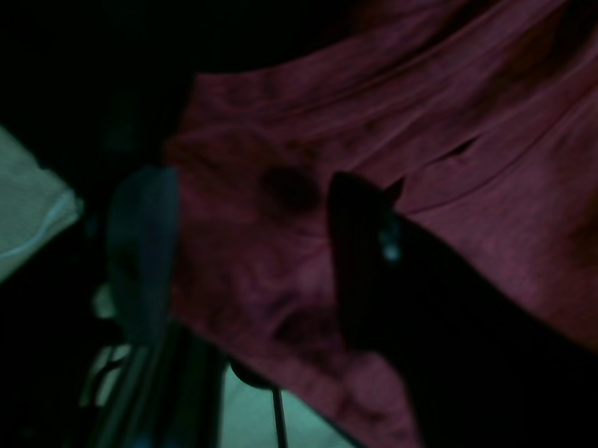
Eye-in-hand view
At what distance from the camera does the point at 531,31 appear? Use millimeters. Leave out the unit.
148
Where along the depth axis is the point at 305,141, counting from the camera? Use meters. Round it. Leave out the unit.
0.14
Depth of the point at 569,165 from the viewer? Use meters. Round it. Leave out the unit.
0.16
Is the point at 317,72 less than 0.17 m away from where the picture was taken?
Yes.
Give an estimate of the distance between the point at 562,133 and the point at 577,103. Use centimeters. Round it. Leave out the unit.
1
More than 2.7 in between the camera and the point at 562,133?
Yes.
